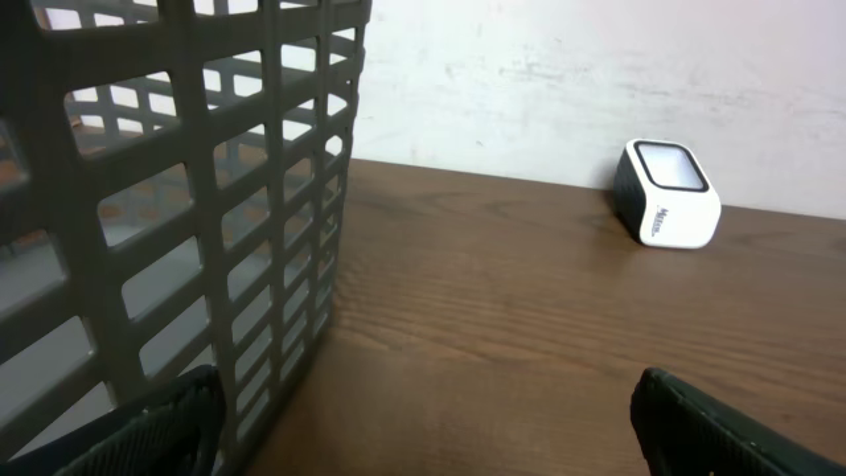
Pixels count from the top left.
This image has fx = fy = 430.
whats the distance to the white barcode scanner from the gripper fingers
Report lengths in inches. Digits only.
17.7
